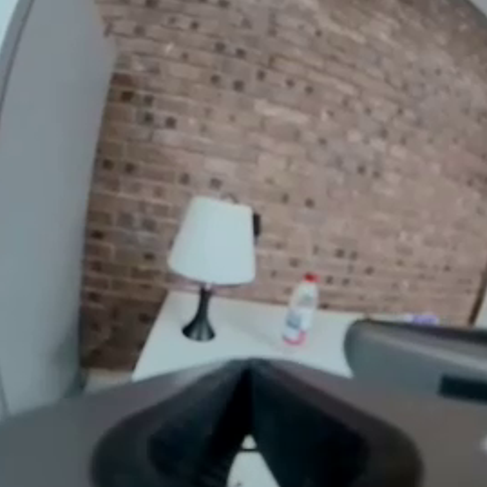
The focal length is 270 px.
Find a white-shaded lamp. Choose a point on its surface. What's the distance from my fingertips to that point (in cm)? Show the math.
Where the fingertips would meet: at (260, 352), depth ~ 11.0 cm
White-shaded lamp: at (214, 252), depth ~ 57.8 cm
Ahead = object depth - fingertip depth = 57.8 - 11.0 = 46.8 cm
Right of the fingertips ~ -6.5 cm
Down from the fingertips ~ 0.2 cm
Straight-line distance = sqrt(ahead**2 + right**2 + down**2) = sqrt(46.8**2 + (-6.5)**2 + 0.2**2) = 47.2 cm
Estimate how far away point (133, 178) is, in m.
0.858
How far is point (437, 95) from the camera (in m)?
1.057
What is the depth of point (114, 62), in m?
0.772
